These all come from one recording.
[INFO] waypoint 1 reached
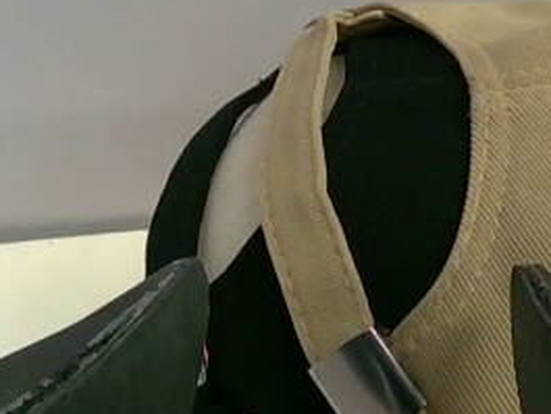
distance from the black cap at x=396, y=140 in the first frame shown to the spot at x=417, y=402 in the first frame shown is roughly 2.1 inches
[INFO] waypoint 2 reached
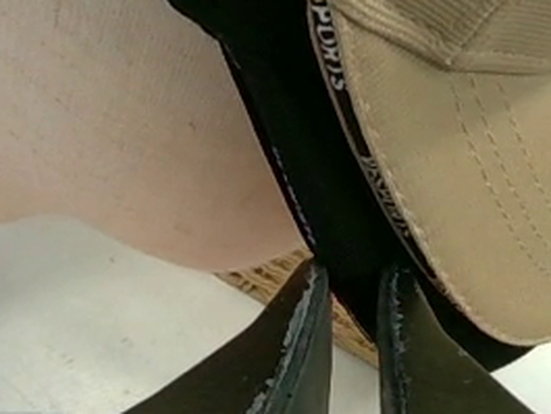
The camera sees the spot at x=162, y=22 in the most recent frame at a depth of 4.7 inches.
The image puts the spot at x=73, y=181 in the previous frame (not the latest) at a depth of 23.4 inches.
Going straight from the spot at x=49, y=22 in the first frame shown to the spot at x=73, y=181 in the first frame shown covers 6.7 inches.
